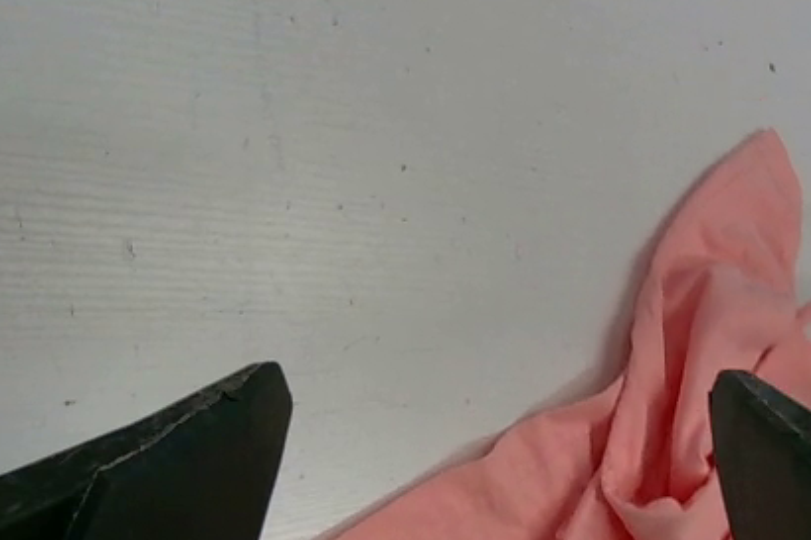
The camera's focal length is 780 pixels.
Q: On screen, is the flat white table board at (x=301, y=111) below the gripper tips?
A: No.
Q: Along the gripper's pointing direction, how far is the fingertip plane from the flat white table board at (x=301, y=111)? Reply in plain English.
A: About 6.3 inches.
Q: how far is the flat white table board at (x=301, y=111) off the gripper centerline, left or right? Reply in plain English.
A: For the flat white table board at (x=301, y=111): 3.2 inches left.
